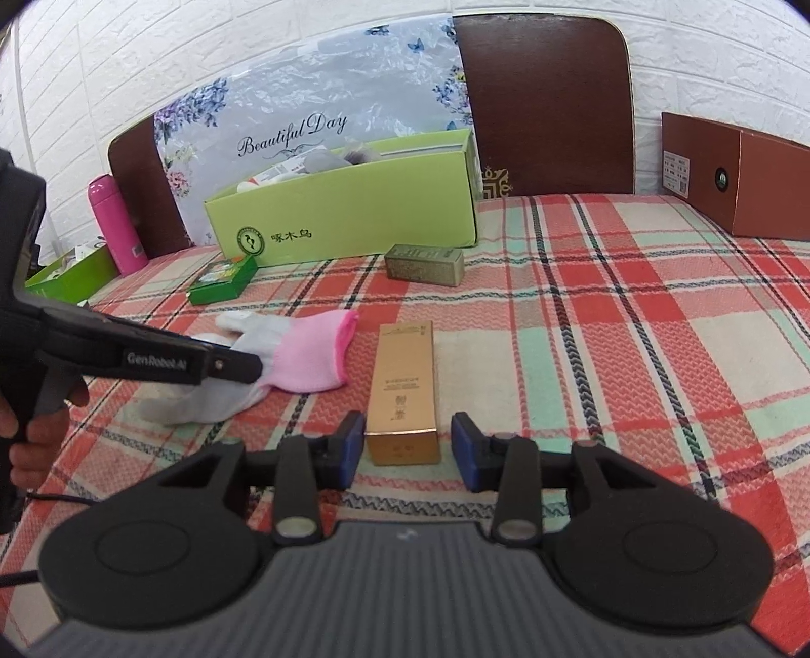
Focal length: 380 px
Which half of a mirrored copy of this photo contains the pink bottle at pixel (113, 223), right or left?
Answer:
right
Of right or left, which half of the picture contains the pink bottle at pixel (113, 223)?
Answer:
left
With focus locked on the pink bottle at pixel (113, 223), does the small green packet at pixel (223, 277) sit in front of the focus or behind the focus?
Answer:
in front of the focus
